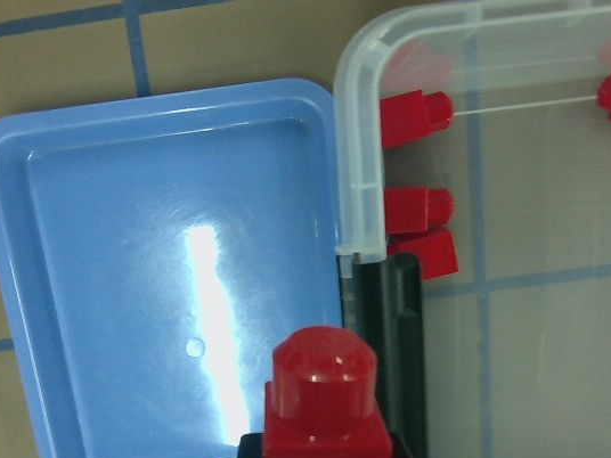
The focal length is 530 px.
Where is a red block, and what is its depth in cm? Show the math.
Location: (327, 449)
Edges: (263, 436), (388, 436)
Size in pixels = 388 - 263 = 125 px
True size: about 3.1 cm
Distance = focal length * true size / size in pixels = 530 * 3.1 / 125 = 13.1 cm
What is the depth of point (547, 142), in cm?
39.1
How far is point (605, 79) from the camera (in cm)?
37.3
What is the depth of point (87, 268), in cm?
41.3
